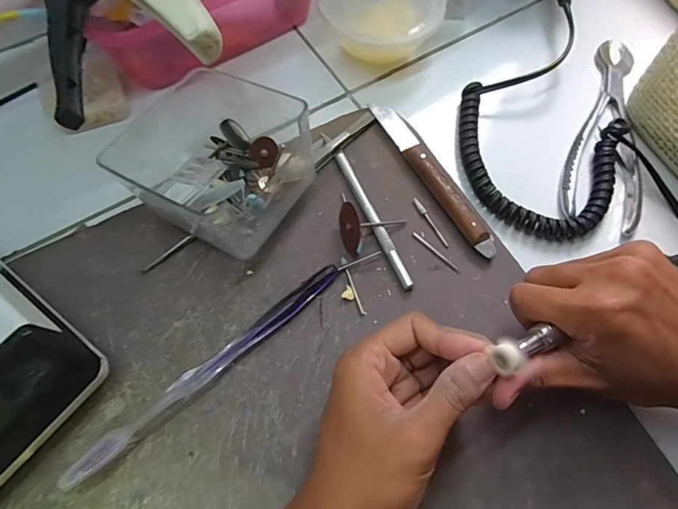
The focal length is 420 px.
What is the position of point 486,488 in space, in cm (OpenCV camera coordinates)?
(8.6, 13.6, 23.8)

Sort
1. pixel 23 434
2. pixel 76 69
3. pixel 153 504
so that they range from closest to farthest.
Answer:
pixel 23 434 < pixel 153 504 < pixel 76 69

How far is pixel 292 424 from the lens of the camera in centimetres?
25.3

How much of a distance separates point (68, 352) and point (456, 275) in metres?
0.234

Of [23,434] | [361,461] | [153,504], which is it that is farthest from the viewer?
[153,504]

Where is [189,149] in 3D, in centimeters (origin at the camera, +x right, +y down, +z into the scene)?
(-10.6, -7.5, 30.4)

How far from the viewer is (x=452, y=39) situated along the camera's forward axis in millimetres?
380

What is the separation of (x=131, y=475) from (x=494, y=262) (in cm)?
26.3

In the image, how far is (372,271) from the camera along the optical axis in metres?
0.289

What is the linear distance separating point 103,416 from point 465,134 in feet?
1.031

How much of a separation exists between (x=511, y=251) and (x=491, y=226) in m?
0.023

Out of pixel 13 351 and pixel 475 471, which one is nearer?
pixel 13 351

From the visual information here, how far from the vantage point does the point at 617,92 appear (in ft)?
1.117

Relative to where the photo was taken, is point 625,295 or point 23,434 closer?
point 625,295

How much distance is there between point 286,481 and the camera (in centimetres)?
24.3

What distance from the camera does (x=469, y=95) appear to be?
33.8 cm

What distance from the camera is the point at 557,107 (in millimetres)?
348

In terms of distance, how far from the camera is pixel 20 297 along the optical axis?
0.773ft

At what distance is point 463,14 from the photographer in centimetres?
38.4

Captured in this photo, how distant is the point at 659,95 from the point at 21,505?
491 mm

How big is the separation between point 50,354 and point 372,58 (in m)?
0.307

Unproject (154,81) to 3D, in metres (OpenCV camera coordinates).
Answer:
(-0.148, -0.140, 0.345)

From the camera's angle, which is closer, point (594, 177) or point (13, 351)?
point (13, 351)
